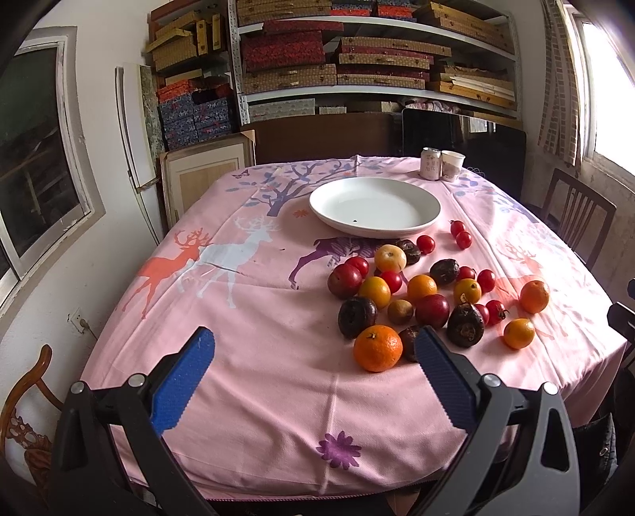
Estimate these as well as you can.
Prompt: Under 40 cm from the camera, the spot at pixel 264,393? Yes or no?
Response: Yes.

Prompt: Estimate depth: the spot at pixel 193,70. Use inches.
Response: 44.0 in.

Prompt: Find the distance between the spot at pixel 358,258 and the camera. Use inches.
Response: 12.5 in.

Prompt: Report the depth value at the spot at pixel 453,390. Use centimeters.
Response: 6.8 cm.

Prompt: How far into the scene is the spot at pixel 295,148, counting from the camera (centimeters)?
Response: 132.2 cm.

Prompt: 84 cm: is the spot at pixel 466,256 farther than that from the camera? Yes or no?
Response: No.

